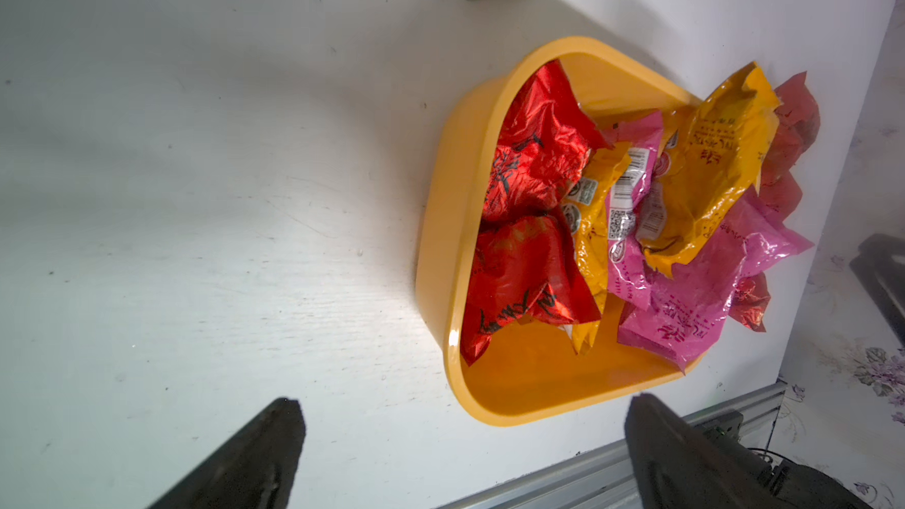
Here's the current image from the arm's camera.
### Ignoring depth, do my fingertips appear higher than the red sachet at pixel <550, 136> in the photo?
no

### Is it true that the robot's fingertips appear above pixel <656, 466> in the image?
yes

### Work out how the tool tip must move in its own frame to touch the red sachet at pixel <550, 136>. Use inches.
1.5 inches right, 1.9 inches up, 3.7 inches forward

